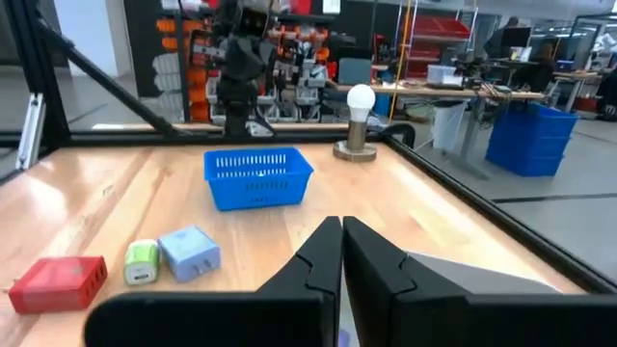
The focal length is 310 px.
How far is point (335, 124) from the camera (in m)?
0.873
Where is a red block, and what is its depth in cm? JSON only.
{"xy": [59, 285], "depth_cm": 26.4}
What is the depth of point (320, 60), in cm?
223.0
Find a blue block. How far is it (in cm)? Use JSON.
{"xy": [189, 250], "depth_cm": 31.7}
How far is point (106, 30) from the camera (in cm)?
407.8
